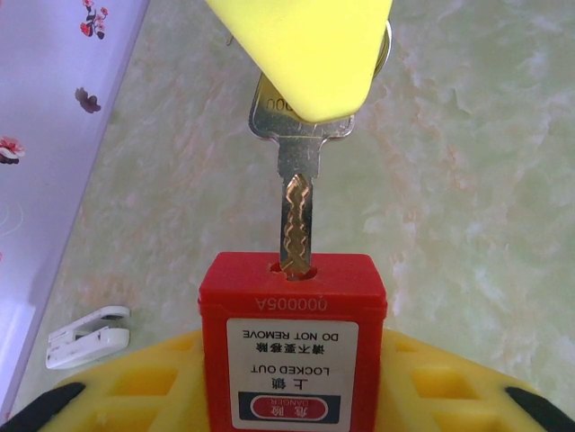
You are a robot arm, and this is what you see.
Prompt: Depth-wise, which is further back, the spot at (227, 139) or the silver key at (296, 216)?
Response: spot at (227, 139)

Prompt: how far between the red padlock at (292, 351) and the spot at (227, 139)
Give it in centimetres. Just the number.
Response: 33.2

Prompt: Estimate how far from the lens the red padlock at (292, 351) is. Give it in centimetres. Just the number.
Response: 7.3

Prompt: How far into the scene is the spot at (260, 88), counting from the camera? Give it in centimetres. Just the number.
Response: 8.2

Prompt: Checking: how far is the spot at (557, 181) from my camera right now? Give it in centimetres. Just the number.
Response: 20.8

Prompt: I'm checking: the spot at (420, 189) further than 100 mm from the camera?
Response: Yes

